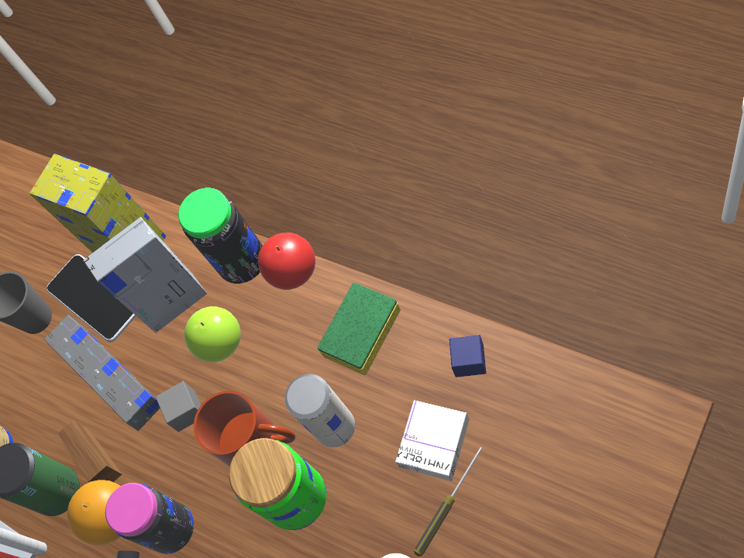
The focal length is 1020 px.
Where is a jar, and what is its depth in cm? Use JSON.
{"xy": [149, 518], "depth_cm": 114.0}
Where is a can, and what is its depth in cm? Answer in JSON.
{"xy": [319, 410], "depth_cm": 113.9}
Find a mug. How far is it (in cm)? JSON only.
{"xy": [233, 425], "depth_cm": 129.3}
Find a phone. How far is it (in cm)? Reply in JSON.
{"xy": [90, 300], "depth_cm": 141.2}
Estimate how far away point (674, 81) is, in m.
2.403
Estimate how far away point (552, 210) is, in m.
2.335
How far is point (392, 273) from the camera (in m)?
2.358
